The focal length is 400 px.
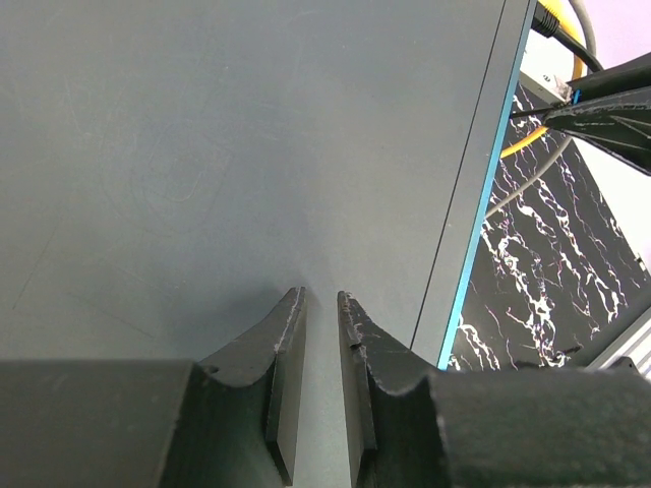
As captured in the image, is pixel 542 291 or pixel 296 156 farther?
pixel 542 291

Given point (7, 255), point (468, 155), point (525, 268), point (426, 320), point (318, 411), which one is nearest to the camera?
point (7, 255)

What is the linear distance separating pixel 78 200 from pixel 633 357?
81.8 cm

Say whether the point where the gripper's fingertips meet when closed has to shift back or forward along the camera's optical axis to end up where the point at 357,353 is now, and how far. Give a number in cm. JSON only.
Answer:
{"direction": "back", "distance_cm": 6.3}

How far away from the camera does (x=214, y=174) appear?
0.165 metres

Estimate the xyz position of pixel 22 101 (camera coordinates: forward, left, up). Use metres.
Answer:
(0.146, 0.113, 0.055)

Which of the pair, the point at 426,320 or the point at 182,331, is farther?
the point at 426,320

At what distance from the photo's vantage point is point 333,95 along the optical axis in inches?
7.36

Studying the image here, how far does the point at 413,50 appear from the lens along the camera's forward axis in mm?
205

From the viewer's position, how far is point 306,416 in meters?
0.163

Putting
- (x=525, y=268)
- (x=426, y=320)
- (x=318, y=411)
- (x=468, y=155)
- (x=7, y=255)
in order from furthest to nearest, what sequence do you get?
(x=525, y=268) > (x=468, y=155) > (x=426, y=320) > (x=318, y=411) > (x=7, y=255)

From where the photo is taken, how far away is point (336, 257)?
17.7 centimetres

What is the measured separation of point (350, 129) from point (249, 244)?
0.239 ft

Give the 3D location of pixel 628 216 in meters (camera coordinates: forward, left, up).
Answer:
(0.715, -0.549, 0.058)

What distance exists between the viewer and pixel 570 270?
2.117ft

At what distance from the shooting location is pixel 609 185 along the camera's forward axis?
712mm

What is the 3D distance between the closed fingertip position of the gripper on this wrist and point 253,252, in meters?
0.037

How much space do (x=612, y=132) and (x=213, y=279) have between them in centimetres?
25.6

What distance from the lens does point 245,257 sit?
0.164 meters

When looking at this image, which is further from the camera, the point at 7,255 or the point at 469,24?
the point at 469,24

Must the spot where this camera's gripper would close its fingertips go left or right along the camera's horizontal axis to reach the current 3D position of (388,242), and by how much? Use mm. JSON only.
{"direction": "right", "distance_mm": 30}

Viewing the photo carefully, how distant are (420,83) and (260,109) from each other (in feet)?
0.281

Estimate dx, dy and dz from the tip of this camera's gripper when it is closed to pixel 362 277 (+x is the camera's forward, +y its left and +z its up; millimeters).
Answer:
(30, -18, 6)

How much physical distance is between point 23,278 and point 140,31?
10.8 centimetres

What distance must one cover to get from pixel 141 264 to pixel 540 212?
0.653 metres

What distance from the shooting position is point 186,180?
0.161 meters

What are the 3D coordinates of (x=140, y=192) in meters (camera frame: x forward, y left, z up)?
(0.155, 0.073, 0.022)
